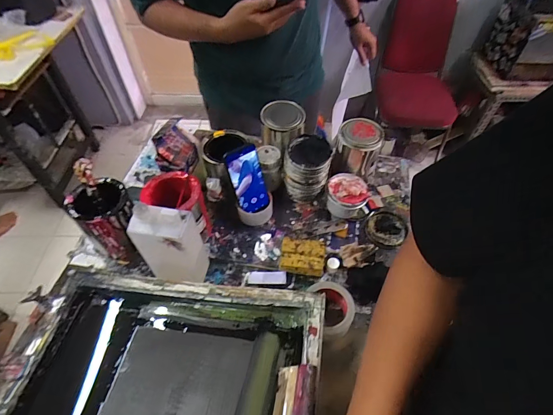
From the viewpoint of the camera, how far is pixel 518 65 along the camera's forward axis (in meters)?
1.621

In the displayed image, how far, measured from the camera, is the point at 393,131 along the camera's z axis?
6.482 ft

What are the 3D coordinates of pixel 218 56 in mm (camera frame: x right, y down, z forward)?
(-148, -390, 868)

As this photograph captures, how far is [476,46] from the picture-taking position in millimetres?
1903

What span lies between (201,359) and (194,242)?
0.206 meters

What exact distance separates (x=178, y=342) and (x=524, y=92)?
2051mm

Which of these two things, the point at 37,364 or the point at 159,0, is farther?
the point at 159,0

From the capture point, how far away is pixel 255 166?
735 mm

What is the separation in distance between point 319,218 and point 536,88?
170.1cm

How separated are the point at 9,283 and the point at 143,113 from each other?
1.302 meters

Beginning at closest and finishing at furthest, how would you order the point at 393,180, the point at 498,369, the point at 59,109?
the point at 498,369
the point at 393,180
the point at 59,109

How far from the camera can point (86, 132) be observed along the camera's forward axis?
2.131 m

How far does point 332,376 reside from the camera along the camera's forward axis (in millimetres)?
603

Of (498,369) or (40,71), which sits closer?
(498,369)

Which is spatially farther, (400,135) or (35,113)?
(400,135)

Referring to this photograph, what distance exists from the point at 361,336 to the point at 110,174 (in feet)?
6.513

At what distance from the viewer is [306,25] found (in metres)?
0.776

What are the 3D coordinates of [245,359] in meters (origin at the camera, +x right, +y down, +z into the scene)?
(-0.052, 0.268, 0.588)

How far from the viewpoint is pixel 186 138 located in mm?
766

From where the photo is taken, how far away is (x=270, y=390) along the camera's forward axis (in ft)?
1.802

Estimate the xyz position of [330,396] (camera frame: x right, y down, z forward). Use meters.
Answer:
(0.096, 0.331, 0.576)

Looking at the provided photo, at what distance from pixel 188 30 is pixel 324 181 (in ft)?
1.585

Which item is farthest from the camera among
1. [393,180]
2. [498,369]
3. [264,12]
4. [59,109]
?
[59,109]
